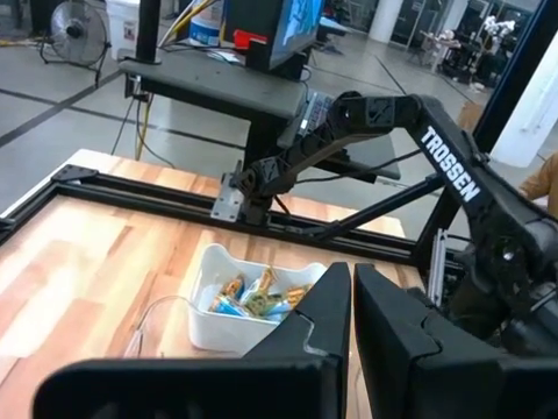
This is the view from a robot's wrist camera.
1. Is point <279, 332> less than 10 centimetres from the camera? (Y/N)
Y
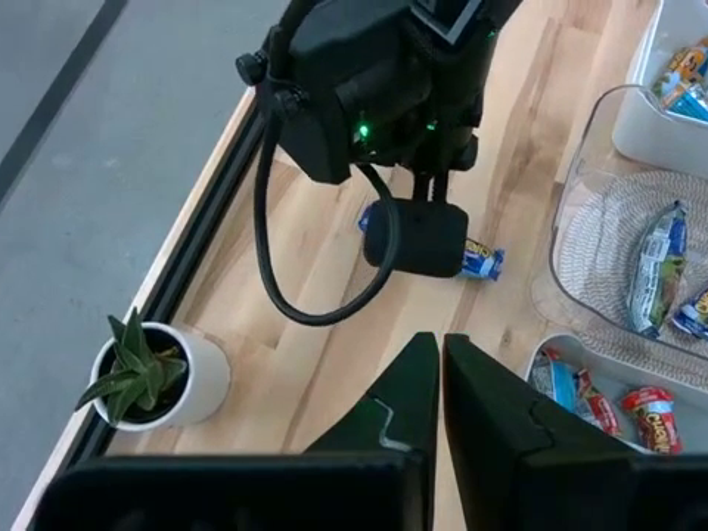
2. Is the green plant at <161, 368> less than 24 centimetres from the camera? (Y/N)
N
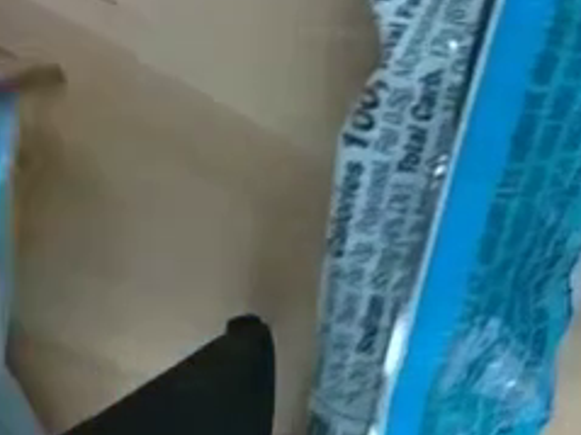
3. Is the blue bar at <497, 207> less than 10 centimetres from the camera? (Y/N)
Y
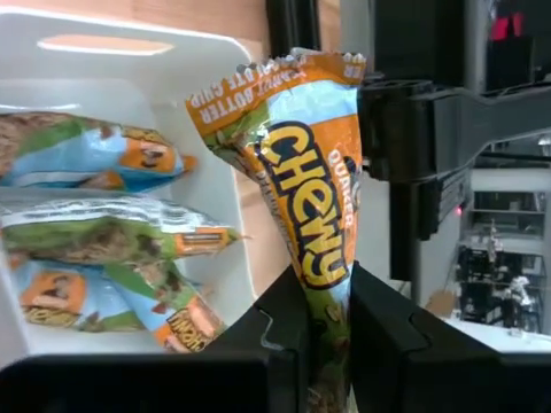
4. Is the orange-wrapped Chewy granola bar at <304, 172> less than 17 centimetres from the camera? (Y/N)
Y
